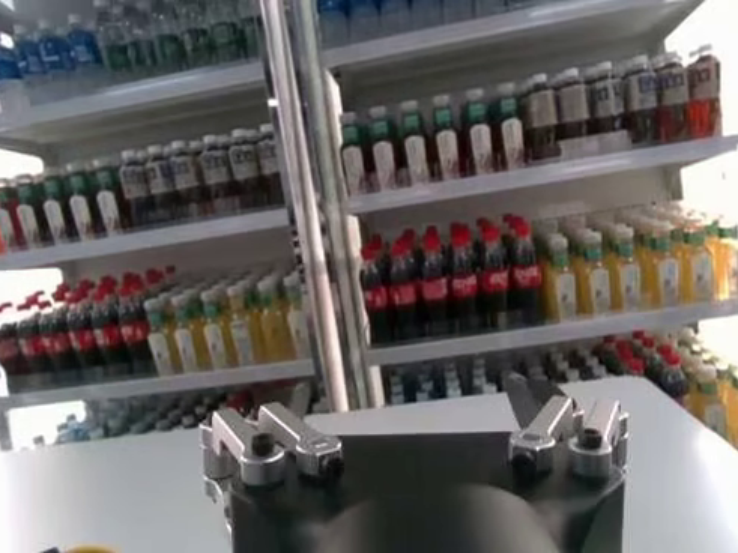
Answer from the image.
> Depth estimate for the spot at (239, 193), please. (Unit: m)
I'd say 1.24 m.
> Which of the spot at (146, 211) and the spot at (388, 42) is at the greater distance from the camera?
It would be the spot at (146, 211).
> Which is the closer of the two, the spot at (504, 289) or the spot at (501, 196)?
The spot at (504, 289) is nearer.
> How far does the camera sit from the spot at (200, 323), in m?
The depth is 1.26 m.
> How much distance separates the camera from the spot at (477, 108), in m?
It's 1.12 m away.
